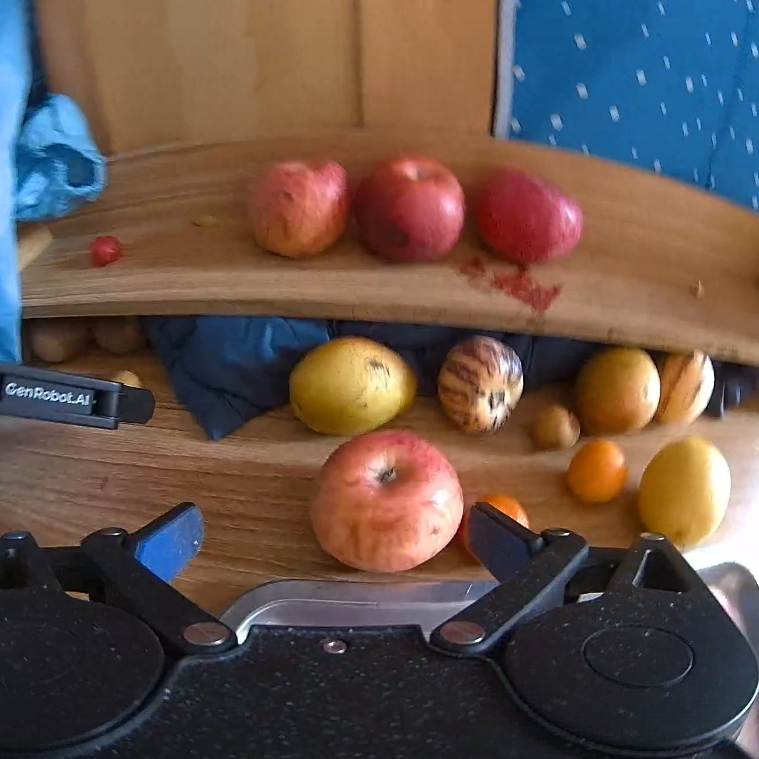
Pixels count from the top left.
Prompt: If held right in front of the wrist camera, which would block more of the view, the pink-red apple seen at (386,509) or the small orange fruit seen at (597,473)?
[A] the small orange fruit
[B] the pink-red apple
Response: [B] the pink-red apple

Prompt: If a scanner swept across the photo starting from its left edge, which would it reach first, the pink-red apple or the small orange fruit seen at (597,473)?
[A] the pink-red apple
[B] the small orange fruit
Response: [A] the pink-red apple

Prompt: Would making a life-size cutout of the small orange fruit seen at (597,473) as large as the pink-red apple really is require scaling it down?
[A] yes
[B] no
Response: [B] no

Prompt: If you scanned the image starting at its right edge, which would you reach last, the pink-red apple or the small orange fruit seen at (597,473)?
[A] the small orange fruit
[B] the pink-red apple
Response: [B] the pink-red apple

